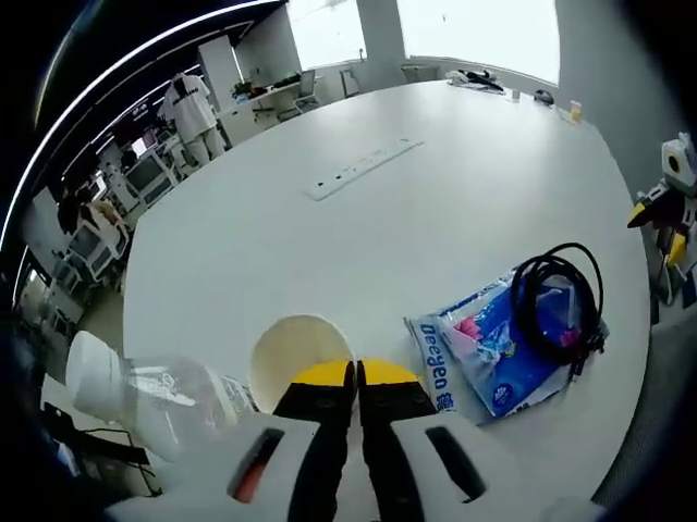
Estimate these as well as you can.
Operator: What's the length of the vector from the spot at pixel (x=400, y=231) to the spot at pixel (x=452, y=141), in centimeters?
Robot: Roughly 31.7 cm.
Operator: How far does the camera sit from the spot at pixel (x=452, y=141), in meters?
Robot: Close to 0.432 m.
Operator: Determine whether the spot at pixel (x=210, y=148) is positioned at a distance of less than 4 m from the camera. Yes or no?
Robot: yes
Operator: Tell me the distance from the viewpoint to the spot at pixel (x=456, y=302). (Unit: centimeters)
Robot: Depth: 19.1 cm.
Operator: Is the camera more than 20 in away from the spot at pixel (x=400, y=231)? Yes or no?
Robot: no
